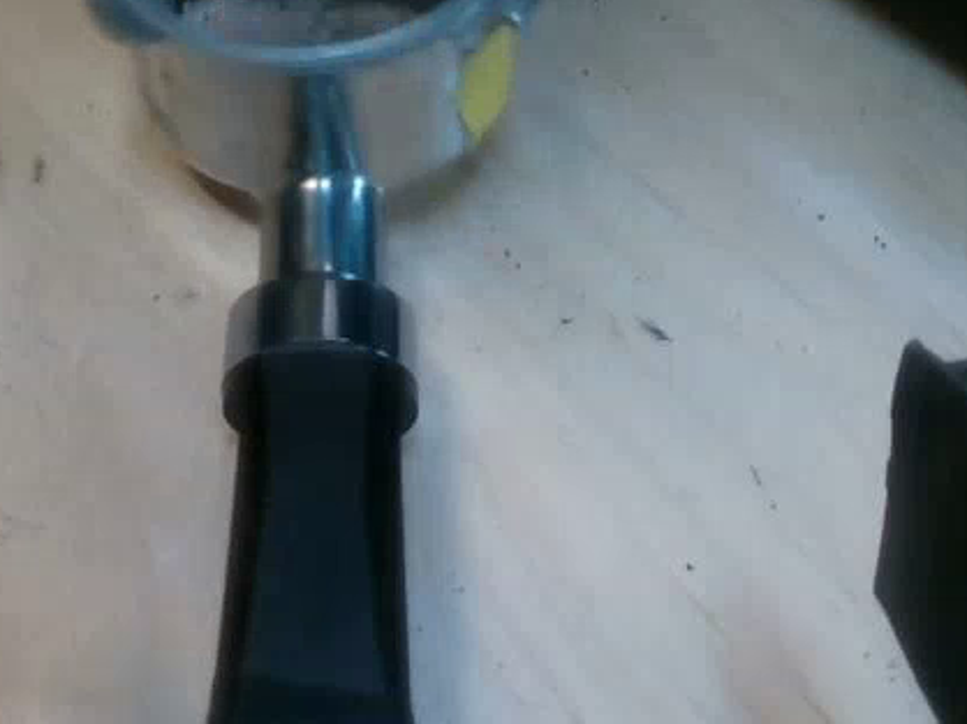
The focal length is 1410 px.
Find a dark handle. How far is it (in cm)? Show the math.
Position in the image: (313, 653)
Endpoints: (232, 532), (401, 535)
Apparent span = sqrt((401 - 232)**2 + (535 - 532)**2) = 169 px
Actual span ~ 2.0 cm
Depth = focal length * actual span / apparent span = 1410 * 2.0 / 169 = 16.7 cm
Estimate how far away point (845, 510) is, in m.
0.20
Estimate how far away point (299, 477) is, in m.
0.17
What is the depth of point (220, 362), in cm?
20.4
